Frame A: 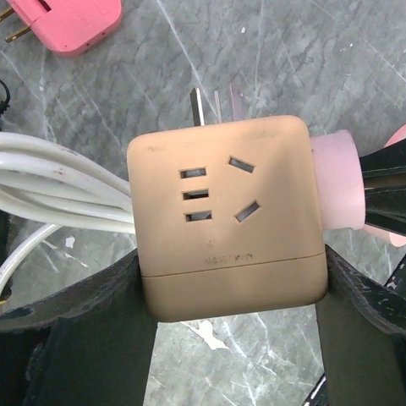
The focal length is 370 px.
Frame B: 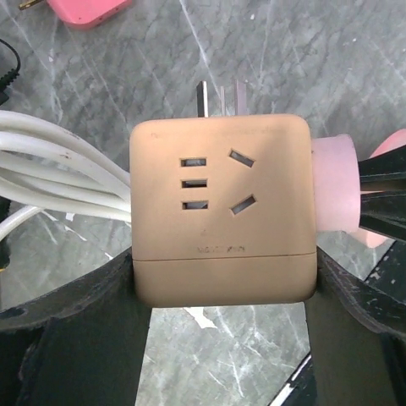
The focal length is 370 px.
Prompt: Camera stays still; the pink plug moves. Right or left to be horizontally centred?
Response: right

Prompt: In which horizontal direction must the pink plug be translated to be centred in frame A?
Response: left

